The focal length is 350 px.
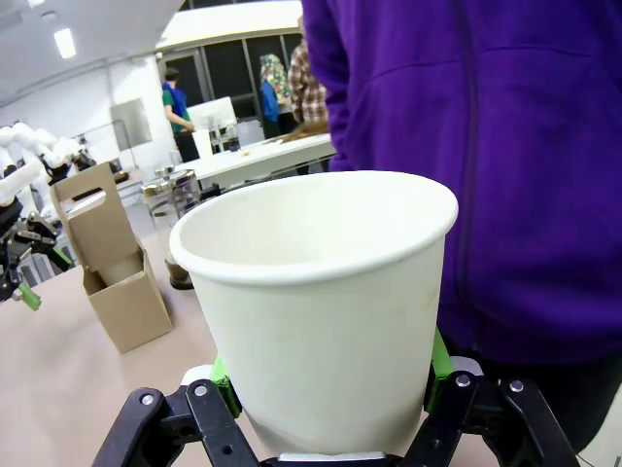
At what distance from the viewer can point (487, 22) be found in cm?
17.5

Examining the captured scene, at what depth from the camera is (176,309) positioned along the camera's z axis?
466 mm

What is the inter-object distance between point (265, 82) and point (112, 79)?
2957mm

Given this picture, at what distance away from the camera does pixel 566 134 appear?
16.8cm

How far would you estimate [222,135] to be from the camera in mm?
4748

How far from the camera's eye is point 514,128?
0.19 metres

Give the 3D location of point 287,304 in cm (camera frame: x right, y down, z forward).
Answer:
(-0.5, 1.2, 7.0)

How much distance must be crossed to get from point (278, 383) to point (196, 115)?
4.82 m

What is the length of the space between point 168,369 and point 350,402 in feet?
1.09

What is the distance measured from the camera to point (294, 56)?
2.17 meters

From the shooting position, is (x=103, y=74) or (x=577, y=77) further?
(x=103, y=74)

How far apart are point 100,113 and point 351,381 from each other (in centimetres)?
634.2

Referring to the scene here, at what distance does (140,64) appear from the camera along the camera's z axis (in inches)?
197.06

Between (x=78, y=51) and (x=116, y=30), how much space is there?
716 millimetres

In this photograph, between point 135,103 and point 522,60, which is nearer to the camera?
point 522,60

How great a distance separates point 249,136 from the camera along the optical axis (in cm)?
486.2

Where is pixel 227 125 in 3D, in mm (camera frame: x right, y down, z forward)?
(-1140, -1599, 4594)

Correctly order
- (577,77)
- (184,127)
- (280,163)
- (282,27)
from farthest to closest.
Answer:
(282,27) → (184,127) → (280,163) → (577,77)

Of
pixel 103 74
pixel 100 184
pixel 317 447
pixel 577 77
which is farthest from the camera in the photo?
pixel 103 74

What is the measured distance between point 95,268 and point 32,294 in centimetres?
10.2

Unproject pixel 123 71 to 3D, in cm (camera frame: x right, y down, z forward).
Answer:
(-315.1, -286.4, 489.8)

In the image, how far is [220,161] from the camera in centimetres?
172.1

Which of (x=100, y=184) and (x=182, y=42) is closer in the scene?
(x=100, y=184)
